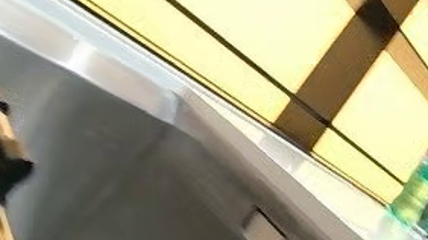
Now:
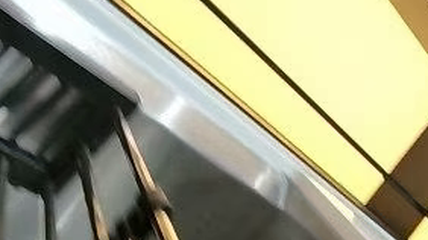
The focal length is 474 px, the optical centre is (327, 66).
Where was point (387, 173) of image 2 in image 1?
[292, 93]
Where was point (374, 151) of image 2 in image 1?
[277, 73]
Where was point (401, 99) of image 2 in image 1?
[299, 19]
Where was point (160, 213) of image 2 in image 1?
out of view
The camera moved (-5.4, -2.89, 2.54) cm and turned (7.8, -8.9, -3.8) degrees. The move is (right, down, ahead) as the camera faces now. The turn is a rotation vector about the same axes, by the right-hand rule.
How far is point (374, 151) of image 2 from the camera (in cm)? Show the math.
Match in image 1: (277, 73)
Lens distortion: small
With the camera's turn undone = (277, 73) rotated by (-7.8, 8.9, 3.8) degrees = (348, 137)
Disparity in x = 348 - 374 = -26 px
Pixels from centre = 348 - 327 = 21 px
Depth = (focal length × move right - pixels from centre × move ahead) / disparity = (474 × (-5.4) - 21 × 2.54) / (-26) = (-2559.6 - 53.34) / (-26) = -2612.94 / (-26) = 100.5 cm
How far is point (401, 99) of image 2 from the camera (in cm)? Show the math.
Match in image 1: (299, 19)
Lens distortion: small
With the camera's turn undone = (299, 19) rotated by (-7.8, 8.9, 3.8) degrees = (374, 84)
Disparity in x = 374 - 401 = -27 px
Pixels from centre = 374 - 327 = 47 px
Depth = (focal length × move right - pixels from centre × move ahead) / disparity = (474 × (-5.4) - 47 × 2.54) / (-27) = (-2559.6 - 119.38) / (-27) = -2678.98 / (-27) = 99.2 cm
